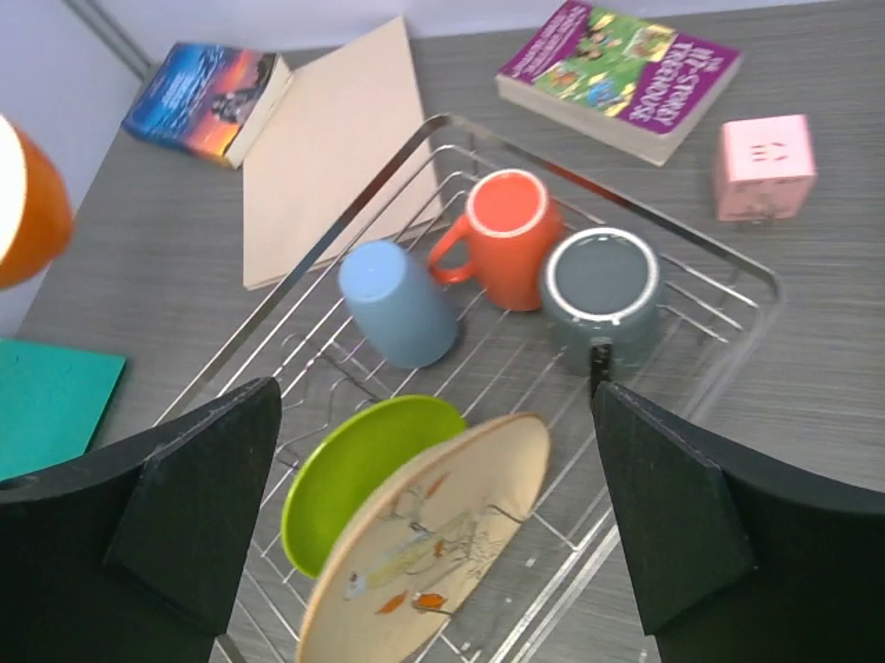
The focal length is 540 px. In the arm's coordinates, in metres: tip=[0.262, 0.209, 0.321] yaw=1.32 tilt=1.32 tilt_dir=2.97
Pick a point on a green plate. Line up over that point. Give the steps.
Green plate: pixel (389, 434)
Spot straight below the gripper: (557, 514)
Gap right in the image ≈ -0.094 m
Gap up in the image ≈ 0.041 m
Image right, in the arm's axes = (cos(yaw), sin(yaw)) = (cos(1.32), sin(1.32)) = (0.248, 0.969)
Image up, in the arm's axes = (-sin(yaw), cos(yaw)) = (-0.969, 0.248)
Move = gap right × image right + gap up × image up = -0.094 × (0.248, 0.969) + 0.041 × (-0.969, 0.248) = (-0.063, -0.081) m
Target = tip + move = (0.262, 0.209) + (-0.063, -0.081) = (0.199, 0.128) m
Distance to move = √((-0.063)² + (-0.081)²) = 0.103 m
Lined up already (within 0.02 m)? 0.103 ≥ 0.02, so no
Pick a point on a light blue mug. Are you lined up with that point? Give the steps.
Light blue mug: pixel (404, 314)
Spot straight below the gripper: (557, 514)
Gap right in the image ≈ -0.087 m
Gap up in the image ≈ 0.129 m
Image right, in the arm's axes = (cos(yaw), sin(yaw)) = (cos(1.32), sin(1.32)) = (0.248, 0.969)
Image up, in the arm's axes = (-sin(yaw), cos(yaw)) = (-0.969, 0.248)
Move = gap right × image right + gap up × image up = -0.087 × (0.248, 0.969) + 0.129 × (-0.969, 0.248) = (-0.147, -0.052) m
Target = tip + move = (0.262, 0.209) + (-0.147, -0.052) = (0.115, 0.157) m
Distance to move = √((-0.147)² + (-0.052)²) = 0.156 m
Lined up (within 0.02 m)? 0.156 ≥ 0.02, so no
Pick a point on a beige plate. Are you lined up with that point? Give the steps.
Beige plate: pixel (416, 549)
Spot straight below the gripper: (557, 514)
Gap right in the image ≈ -0.074 m
Gap up in the image ≈ -0.030 m
Image right, in the arm's axes = (cos(yaw), sin(yaw)) = (cos(1.32), sin(1.32)) = (0.248, 0.969)
Image up, in the arm's axes = (-sin(yaw), cos(yaw)) = (-0.969, 0.248)
Move = gap right × image right + gap up × image up = -0.074 × (0.248, 0.969) + (-0.030) × (-0.969, 0.248) = (0.011, -0.079) m
Target = tip + move = (0.262, 0.209) + (0.011, -0.079) = (0.273, 0.130) m
Distance to move = √(0.011² + (-0.079)²) = 0.080 m
Lined up (within 0.02 m)? 0.080 ≥ 0.02, so no
